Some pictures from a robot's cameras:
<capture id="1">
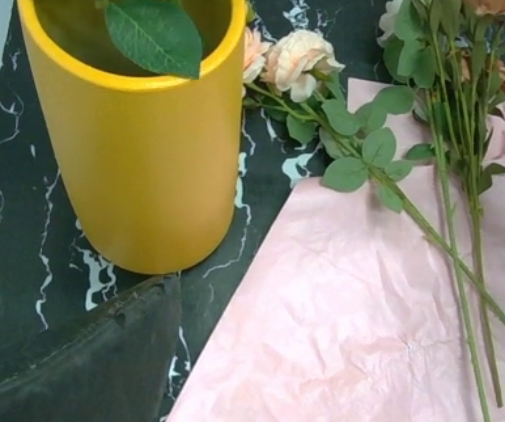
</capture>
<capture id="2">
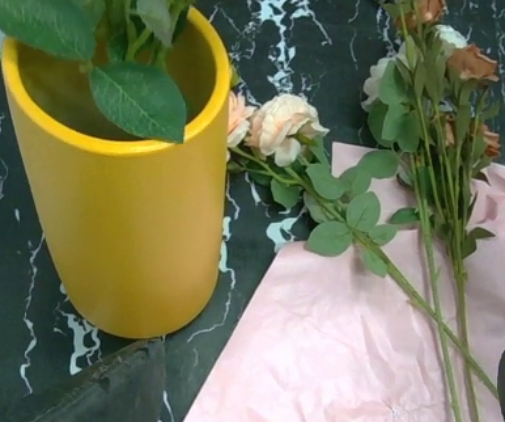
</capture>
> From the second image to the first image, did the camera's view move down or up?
down
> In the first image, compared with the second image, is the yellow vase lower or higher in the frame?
higher
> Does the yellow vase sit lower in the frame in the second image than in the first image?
yes
